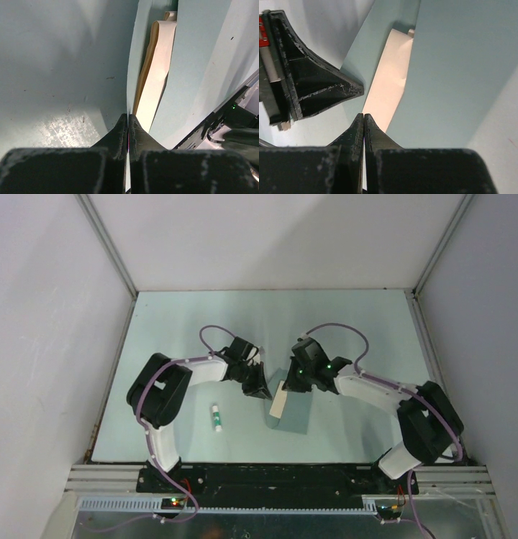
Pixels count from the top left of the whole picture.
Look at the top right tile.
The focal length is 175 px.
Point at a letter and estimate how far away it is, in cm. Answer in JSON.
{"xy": [389, 87], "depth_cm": 20.8}
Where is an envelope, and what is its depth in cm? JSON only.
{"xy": [390, 74], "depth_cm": 20.1}
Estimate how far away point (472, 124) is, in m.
0.178
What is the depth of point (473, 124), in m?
0.178
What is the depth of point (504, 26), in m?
0.138
